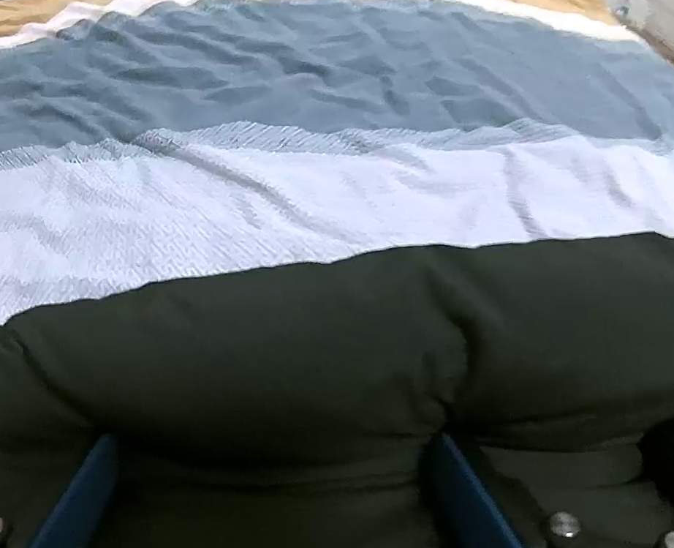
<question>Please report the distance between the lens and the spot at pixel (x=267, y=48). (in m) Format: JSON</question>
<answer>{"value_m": 0.391}</answer>
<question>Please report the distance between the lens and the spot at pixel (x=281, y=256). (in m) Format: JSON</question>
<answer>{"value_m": 0.241}</answer>
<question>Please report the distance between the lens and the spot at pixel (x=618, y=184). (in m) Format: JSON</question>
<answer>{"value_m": 0.317}</answer>
